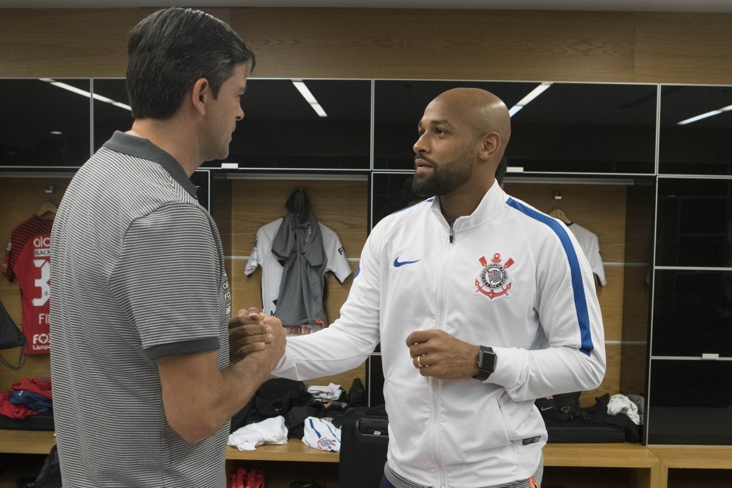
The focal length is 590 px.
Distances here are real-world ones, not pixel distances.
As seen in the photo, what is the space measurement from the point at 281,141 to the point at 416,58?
103cm

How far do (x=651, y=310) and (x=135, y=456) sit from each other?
10.4 feet

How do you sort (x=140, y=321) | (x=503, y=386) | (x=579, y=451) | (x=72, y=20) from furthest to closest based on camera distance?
(x=72, y=20), (x=579, y=451), (x=503, y=386), (x=140, y=321)

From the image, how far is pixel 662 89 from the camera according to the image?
3.31 meters

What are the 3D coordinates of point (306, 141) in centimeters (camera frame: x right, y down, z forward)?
(-34, -60, 342)

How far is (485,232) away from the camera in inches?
56.6

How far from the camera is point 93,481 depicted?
91 cm

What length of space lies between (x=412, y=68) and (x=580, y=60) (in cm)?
105

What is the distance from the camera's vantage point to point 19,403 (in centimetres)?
350

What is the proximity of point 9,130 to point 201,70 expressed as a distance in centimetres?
317

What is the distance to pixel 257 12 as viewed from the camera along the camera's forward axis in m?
3.72

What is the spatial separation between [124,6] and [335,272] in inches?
85.6

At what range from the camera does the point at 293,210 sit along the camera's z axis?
380 centimetres

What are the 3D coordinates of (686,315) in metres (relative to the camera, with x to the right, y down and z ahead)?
(1.81, 0.40, 3.33)

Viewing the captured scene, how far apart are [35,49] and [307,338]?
11.2 ft

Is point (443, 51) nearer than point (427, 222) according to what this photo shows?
No

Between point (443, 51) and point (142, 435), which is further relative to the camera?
point (443, 51)

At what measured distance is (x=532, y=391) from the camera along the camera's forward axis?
4.34 ft

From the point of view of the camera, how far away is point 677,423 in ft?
11.0

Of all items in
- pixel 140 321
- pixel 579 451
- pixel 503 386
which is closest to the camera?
pixel 140 321

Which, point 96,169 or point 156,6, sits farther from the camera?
point 156,6

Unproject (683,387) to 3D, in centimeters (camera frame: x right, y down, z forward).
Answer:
(180, 81, 334)

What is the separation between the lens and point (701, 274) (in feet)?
10.9
